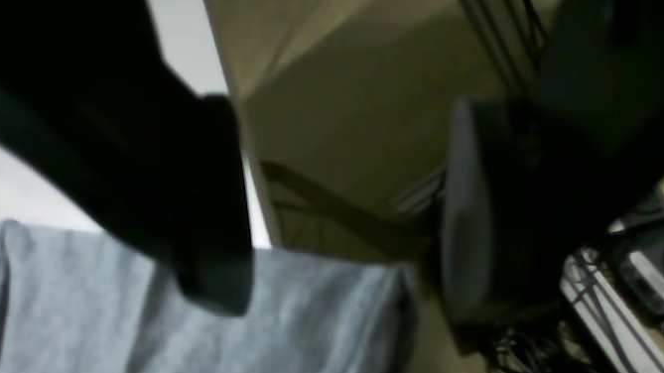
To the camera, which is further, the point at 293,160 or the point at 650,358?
the point at 293,160

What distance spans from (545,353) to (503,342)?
0.204 feet

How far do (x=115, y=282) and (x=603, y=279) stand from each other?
2.315ft

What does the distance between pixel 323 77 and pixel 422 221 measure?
530 mm

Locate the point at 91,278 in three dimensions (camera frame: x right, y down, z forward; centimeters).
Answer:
(-10.4, 4.0, 23.2)

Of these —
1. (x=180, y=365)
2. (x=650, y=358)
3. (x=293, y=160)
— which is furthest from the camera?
(x=293, y=160)

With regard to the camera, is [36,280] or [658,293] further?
[658,293]

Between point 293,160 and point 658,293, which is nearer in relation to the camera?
point 658,293

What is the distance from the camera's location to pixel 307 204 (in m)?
1.154

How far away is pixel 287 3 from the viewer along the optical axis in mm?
1588

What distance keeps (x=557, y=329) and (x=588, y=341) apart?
0.043m

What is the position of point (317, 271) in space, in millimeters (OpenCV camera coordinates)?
(-5, 29, 178)

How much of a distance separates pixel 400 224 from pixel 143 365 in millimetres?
833

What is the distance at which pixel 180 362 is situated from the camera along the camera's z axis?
0.185 m

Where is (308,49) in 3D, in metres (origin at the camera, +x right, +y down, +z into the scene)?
(-0.062, -0.359, 1.430)

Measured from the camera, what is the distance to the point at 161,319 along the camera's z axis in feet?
0.649

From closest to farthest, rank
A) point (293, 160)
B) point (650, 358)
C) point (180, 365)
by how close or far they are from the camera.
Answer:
point (180, 365), point (650, 358), point (293, 160)

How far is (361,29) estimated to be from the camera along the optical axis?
4.473 feet

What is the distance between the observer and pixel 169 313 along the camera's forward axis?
19.7 centimetres

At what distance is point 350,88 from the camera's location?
1275 millimetres

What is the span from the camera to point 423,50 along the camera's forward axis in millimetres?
1211

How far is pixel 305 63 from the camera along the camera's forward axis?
141.1cm

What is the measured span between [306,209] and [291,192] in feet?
0.232
